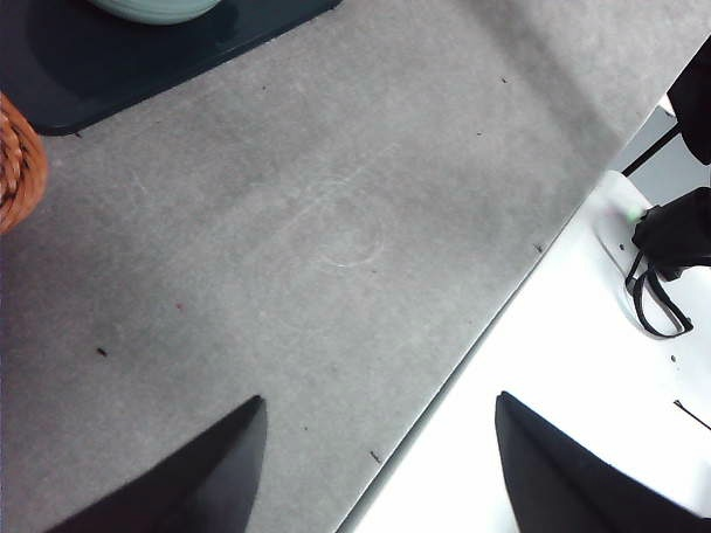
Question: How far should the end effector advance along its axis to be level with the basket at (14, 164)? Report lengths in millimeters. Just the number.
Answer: 115

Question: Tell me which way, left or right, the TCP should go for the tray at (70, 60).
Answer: left

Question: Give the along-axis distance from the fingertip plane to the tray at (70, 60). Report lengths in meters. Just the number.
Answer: 0.22

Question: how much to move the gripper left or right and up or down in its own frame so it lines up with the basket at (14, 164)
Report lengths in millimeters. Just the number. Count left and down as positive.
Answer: [151, -40]

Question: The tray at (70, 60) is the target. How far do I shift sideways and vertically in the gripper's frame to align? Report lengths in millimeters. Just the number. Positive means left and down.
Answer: [177, -83]

